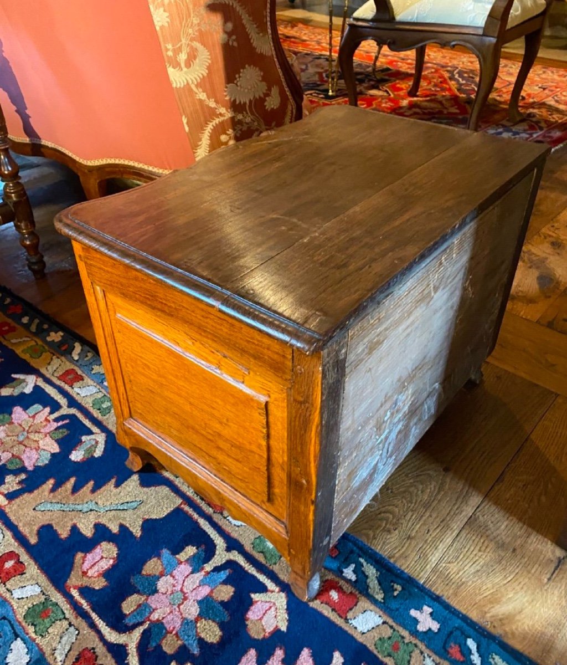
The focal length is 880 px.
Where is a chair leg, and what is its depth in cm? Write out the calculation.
Location: (524, 72)
Edges: (511, 121), (536, 30)
Span in the image = sqrt((536 - 511)^2 + (121 - 30)^2) = 94 px
Physical span: about 32.7 cm
Depth = focal length * physical span / span in the image = 880 * 32.7 / 94 = 306.1 cm
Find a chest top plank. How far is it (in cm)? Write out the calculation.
Location: (300, 229)
Edges: (63, 233), (542, 156)
Span in the image = sqrt((542 - 63)^2 + (233 - 156)^2) = 485 px
Physical span: about 69.8 cm
Depth = focal length * physical span / span in the image = 880 * 69.8 / 485 = 126.6 cm
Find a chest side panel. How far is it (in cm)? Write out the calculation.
Location: (423, 349)
Edges: (333, 536), (532, 174)
Span in the image = sqrt((532 - 333)^2 + (536 - 174)^2) = 413 px
Physical span: about 64.0 cm
Depth = focal length * physical span / span in the image = 880 * 64.0 / 413 = 136.4 cm
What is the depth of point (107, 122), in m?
1.875
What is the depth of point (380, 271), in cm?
115.7
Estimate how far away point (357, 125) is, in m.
1.576
